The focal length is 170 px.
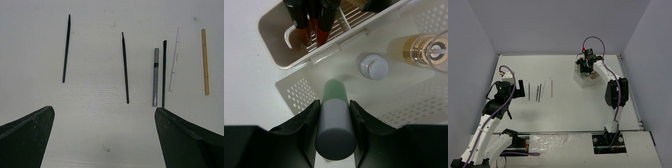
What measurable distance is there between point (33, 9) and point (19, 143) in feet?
1.315

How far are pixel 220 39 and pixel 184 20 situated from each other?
0.092 metres

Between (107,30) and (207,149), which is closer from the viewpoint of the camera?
(207,149)

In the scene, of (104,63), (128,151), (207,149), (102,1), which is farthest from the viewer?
(102,1)

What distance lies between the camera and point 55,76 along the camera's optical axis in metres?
0.373

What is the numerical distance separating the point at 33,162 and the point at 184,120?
0.101m

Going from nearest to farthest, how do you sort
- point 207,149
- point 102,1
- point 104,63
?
point 207,149, point 104,63, point 102,1

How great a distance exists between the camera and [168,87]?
369 millimetres

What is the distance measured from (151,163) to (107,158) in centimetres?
8.7

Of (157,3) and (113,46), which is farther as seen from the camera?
(157,3)

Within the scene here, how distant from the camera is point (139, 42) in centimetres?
39.1

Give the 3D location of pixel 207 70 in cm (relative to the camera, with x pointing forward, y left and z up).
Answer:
(37.5, -20.7, 3.0)

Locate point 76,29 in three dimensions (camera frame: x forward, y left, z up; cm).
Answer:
(39.7, 8.2, 12.6)

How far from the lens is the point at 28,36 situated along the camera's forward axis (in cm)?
39.3

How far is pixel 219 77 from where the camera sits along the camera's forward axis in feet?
1.229

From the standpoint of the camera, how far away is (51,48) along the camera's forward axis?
387 mm

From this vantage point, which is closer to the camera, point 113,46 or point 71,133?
point 71,133

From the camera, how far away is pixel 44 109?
0.133 meters

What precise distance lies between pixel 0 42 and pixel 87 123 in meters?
0.270

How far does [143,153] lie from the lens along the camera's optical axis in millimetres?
340

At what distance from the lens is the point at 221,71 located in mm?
378

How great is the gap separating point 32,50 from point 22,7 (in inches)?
4.45

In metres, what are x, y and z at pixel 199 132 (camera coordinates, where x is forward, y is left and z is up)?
(0.088, -0.045, -0.025)
